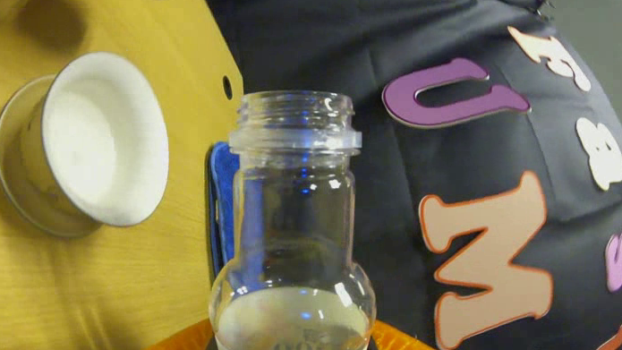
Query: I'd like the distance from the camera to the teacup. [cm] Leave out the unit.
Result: 11.6
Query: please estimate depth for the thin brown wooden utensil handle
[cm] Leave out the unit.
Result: no thin brown wooden utensil handle visible
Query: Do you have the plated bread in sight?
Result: no
